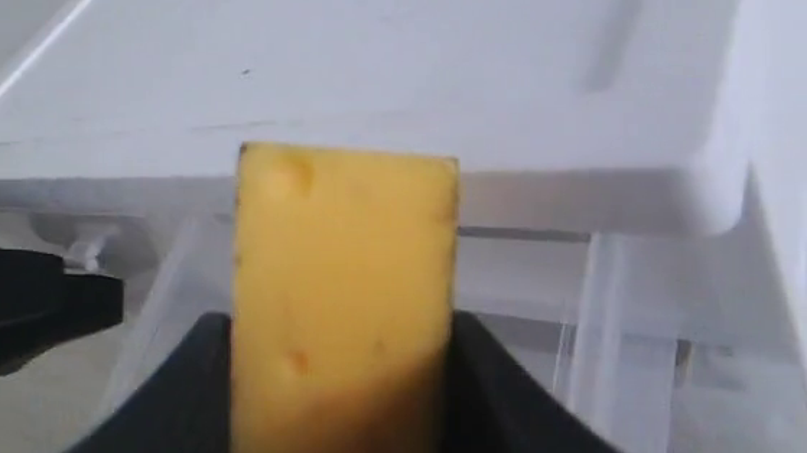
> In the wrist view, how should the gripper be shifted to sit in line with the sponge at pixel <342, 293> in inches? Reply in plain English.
The offset is 0.0 inches right and 0.8 inches up.
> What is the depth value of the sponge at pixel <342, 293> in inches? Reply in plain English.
Roughly 4.0 inches from the viewpoint.
